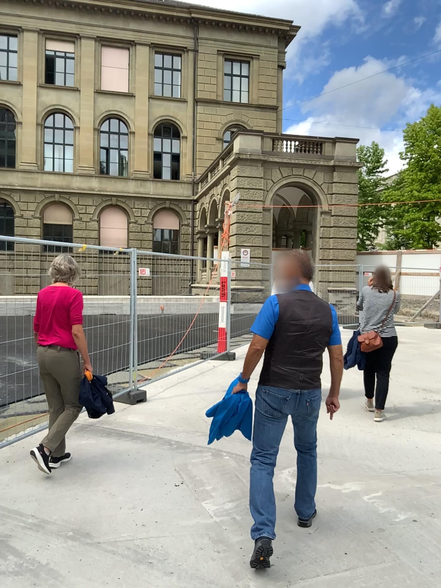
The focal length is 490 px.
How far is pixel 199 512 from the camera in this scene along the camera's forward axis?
10.8 feet

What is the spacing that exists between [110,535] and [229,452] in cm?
153

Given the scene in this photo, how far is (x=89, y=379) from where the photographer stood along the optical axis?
4.04 metres

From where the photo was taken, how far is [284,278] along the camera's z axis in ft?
9.61

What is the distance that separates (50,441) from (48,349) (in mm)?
740

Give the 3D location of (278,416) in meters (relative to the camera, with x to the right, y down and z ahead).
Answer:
(0.32, 0.71, 2.81)

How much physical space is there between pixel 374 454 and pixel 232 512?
1.60m

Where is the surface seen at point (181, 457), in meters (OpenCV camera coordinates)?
(-0.35, 1.43, 4.25)

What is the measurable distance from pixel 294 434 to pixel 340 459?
1443 millimetres

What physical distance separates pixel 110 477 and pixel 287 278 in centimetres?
221

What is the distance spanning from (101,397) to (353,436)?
95.9 inches

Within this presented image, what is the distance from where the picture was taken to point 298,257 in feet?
9.70

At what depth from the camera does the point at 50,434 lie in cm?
398

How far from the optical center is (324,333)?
9.30ft

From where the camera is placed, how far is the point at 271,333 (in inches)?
111

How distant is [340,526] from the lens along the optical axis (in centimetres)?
309

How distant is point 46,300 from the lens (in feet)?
13.1

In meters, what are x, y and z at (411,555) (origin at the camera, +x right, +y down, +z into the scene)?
(1.06, 1.47, 2.74)
